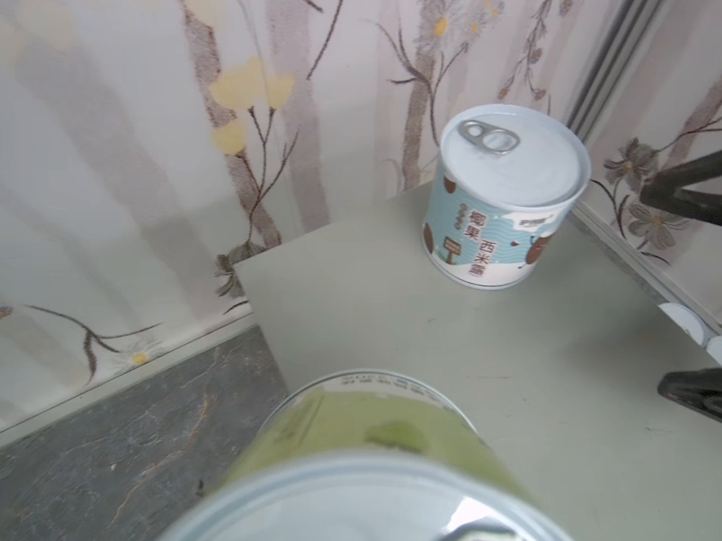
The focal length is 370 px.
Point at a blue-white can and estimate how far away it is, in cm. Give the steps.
Position in the image: (515, 165)
Edges: (439, 157), (554, 231)
Span in the image = sqrt((554 - 439)^2 + (231 - 157)^2) = 137 px
True span: about 6.7 cm
Depth = focal length * true span / span in the image = 370 * 6.7 / 137 = 18.1 cm
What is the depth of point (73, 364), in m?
0.522
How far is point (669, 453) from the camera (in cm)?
18.0
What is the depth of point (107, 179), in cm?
38.1
